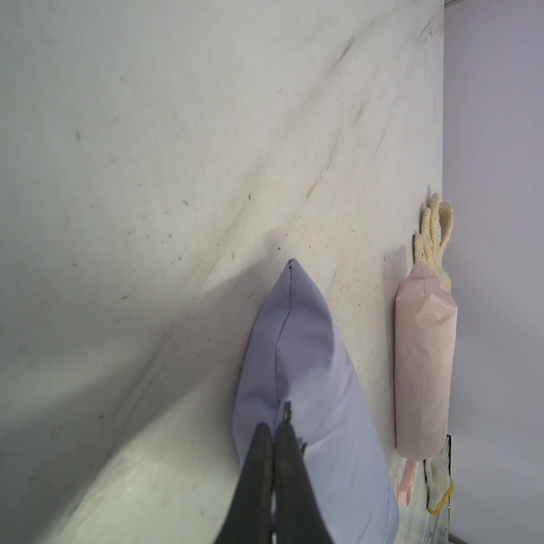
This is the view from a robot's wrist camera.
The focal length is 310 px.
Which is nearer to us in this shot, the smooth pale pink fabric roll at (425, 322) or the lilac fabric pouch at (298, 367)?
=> the lilac fabric pouch
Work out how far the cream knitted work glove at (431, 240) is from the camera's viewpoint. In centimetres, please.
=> 36.5 centimetres
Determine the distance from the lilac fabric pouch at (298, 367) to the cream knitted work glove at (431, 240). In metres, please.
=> 0.316 metres
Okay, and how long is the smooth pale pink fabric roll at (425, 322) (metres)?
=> 0.180 metres
